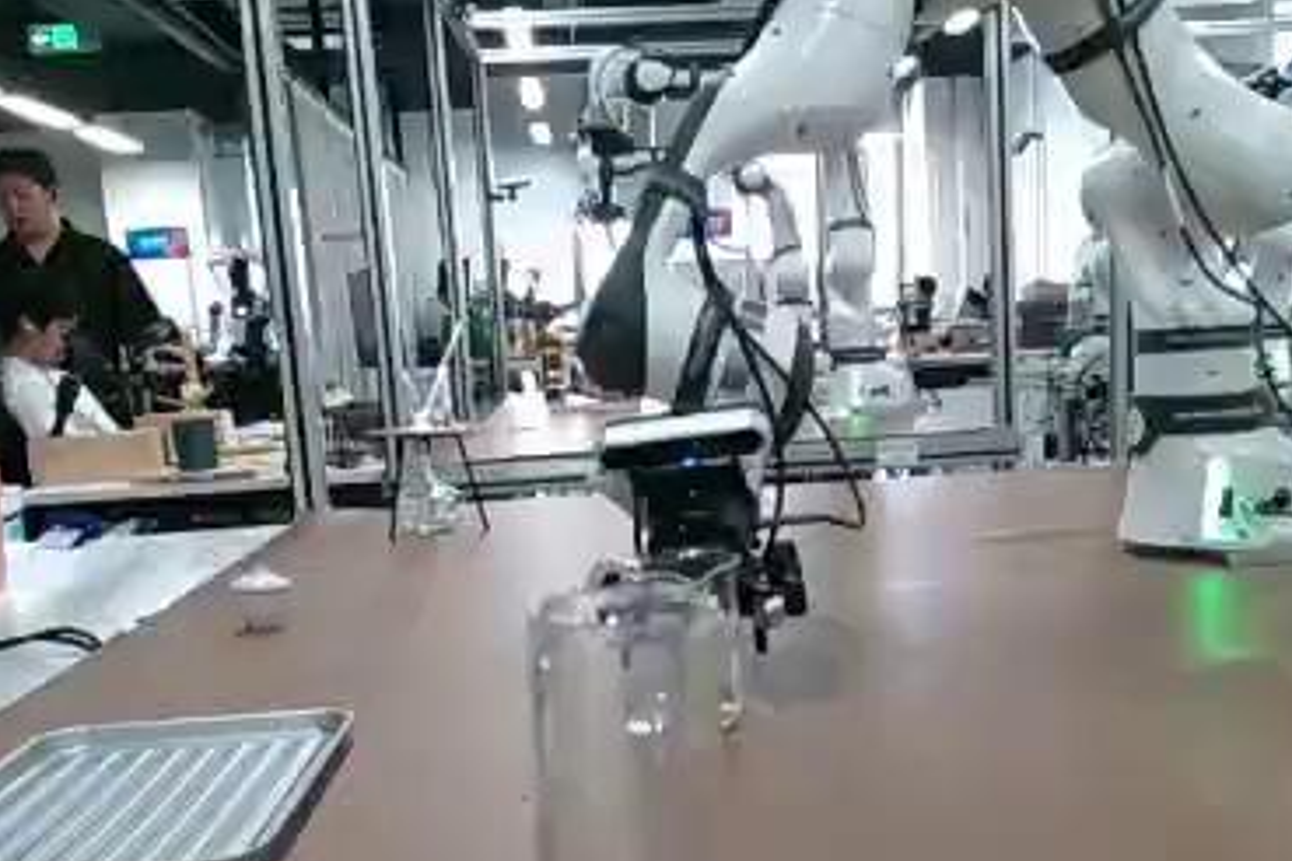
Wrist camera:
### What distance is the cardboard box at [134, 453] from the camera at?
Roughly 2687 millimetres.

